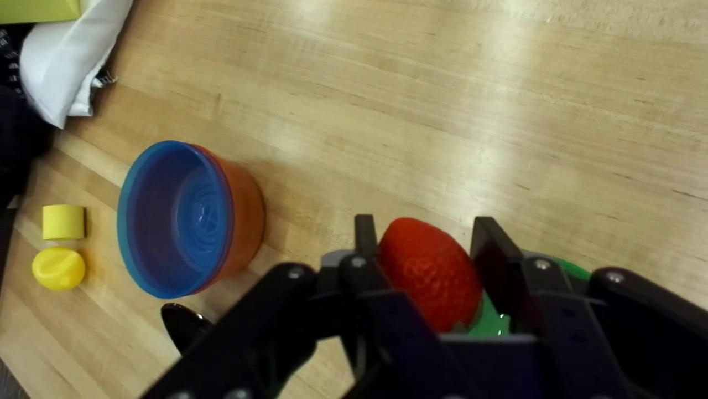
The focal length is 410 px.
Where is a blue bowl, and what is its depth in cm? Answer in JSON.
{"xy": [126, 221], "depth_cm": 33.5}
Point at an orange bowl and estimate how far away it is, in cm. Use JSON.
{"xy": [248, 213], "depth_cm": 30.9}
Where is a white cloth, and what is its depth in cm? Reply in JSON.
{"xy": [67, 61], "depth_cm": 42.2}
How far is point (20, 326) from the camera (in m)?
0.526
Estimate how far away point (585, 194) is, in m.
0.230
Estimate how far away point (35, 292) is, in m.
0.511
